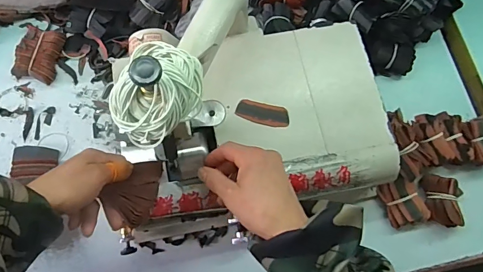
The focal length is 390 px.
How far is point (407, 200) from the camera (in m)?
0.559
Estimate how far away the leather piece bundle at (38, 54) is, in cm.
66.2
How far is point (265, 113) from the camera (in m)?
0.494
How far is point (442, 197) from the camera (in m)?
0.566
